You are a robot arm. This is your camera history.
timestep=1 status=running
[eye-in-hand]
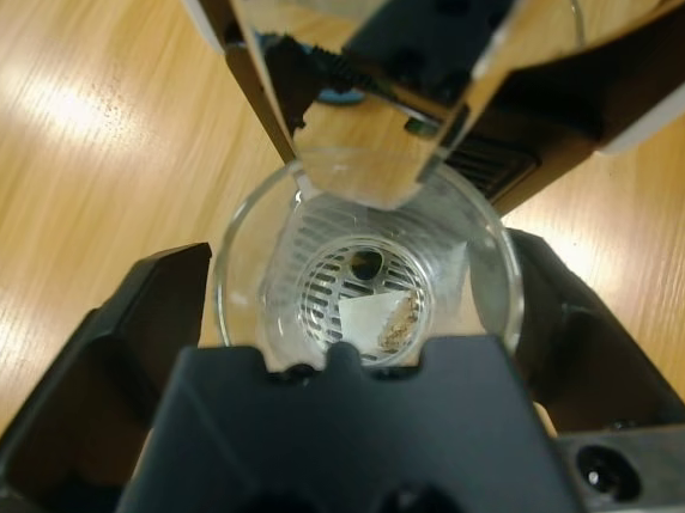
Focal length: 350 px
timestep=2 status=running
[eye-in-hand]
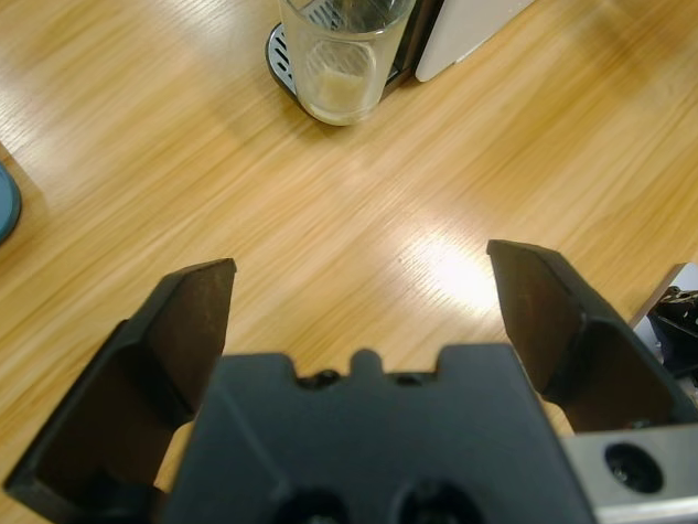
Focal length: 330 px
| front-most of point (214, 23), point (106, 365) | point (106, 365) |
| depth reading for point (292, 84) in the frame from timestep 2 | 10 in |
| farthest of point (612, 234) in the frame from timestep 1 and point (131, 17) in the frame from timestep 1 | point (131, 17) in the frame from timestep 1 |
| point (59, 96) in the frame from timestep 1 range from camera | 9 in |
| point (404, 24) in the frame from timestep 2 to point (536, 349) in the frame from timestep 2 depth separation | 4 in |
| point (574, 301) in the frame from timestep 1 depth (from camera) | 3 in |
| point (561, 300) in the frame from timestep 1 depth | 3 in |
